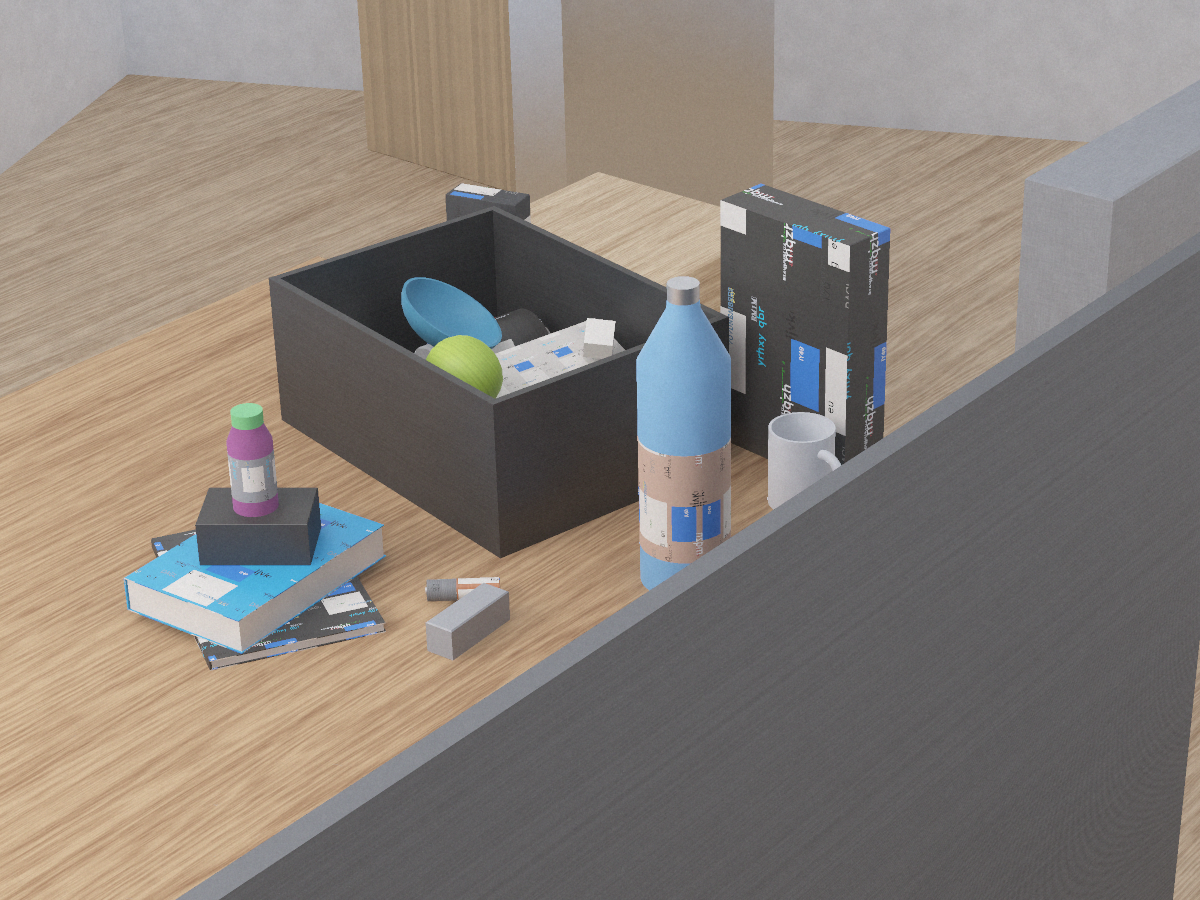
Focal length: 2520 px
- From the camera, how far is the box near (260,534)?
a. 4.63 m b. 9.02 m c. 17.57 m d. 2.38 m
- d. 2.38 m
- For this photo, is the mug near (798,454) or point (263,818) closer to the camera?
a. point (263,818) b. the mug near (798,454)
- a. point (263,818)
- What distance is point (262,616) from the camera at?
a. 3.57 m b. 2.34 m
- b. 2.34 m
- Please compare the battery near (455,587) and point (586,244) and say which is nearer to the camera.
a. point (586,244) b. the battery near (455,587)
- b. the battery near (455,587)
